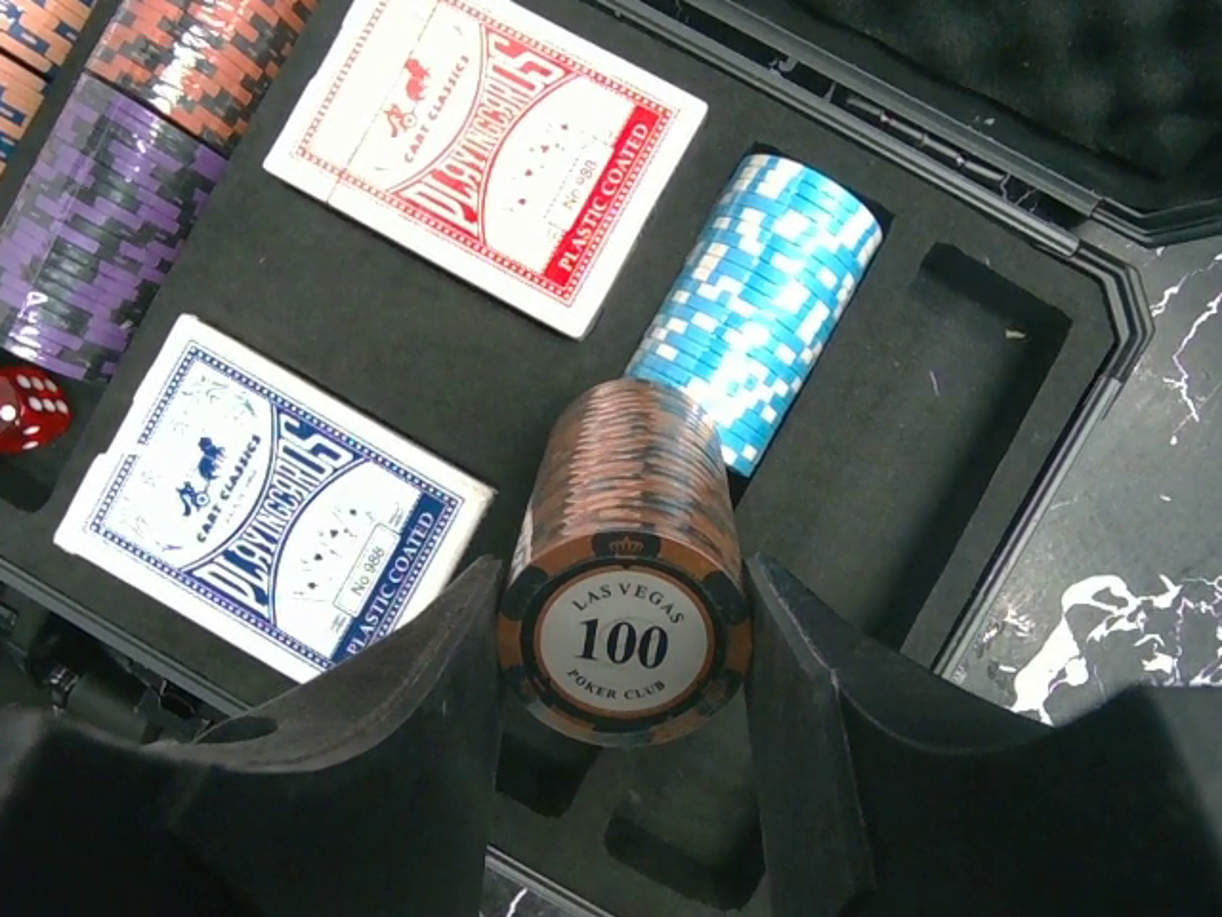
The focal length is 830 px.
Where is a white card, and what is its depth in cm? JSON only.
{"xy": [484, 134], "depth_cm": 20.0}
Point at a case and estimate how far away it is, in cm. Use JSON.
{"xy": [978, 362], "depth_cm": 22.4}
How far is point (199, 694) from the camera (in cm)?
20.9
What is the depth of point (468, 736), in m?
0.106
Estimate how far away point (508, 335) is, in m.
0.205
